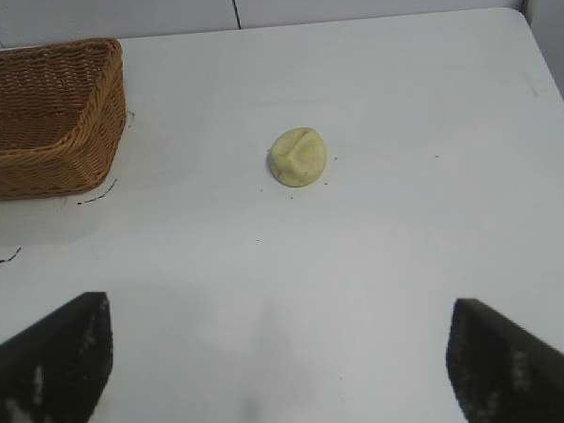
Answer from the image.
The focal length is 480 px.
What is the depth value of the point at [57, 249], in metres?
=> Looks like 0.46 metres.
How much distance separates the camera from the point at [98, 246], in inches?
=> It's roughly 18 inches from the lens.
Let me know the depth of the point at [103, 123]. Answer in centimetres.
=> 49 centimetres, roughly.
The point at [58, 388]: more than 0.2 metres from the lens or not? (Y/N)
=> N
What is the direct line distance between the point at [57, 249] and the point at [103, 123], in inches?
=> approx 5 inches
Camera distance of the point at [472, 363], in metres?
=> The point at [472, 363] sits about 0.11 metres away.
